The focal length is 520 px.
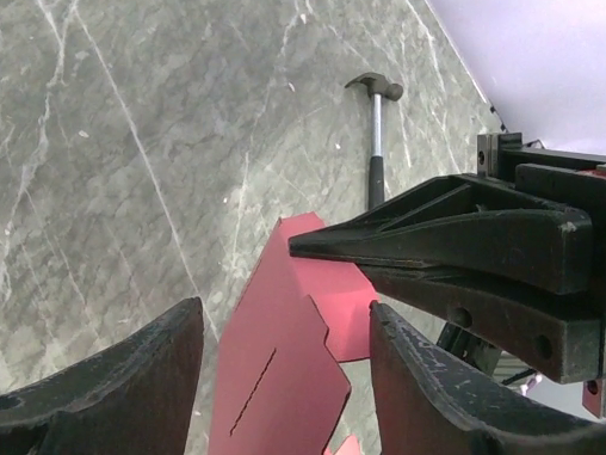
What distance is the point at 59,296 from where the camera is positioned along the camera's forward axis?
0.31 metres

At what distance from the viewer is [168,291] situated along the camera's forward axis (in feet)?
1.15

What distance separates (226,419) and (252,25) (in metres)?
0.35

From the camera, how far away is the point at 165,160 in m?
0.37

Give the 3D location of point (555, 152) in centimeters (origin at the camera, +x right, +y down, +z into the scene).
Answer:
(9.2, -2.7, 18.7)

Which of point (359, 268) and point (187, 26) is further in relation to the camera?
point (187, 26)

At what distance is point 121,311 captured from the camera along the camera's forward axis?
1.081ft

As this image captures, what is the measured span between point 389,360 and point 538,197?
88 millimetres

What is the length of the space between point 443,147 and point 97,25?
1.233 feet

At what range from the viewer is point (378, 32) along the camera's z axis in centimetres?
54.8

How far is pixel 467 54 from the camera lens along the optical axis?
65.3 cm

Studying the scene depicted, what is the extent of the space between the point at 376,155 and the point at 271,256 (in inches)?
10.51

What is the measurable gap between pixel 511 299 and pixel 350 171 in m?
0.33

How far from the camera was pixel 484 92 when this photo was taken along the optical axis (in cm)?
68.0

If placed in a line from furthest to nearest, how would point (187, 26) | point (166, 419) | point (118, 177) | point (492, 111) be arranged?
point (492, 111) > point (187, 26) > point (118, 177) > point (166, 419)

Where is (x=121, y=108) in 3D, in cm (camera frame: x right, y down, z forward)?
(-12.4, -8.1, 35.6)

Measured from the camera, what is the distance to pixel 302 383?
15.0cm

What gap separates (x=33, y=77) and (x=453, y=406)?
0.34 m

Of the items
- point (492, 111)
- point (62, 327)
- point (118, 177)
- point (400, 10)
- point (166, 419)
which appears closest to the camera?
point (166, 419)

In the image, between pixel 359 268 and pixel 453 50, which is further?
pixel 453 50

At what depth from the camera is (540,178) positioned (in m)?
0.17

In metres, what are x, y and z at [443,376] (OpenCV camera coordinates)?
(0.024, 0.026, 0.088)

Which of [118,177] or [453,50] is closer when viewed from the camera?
[118,177]
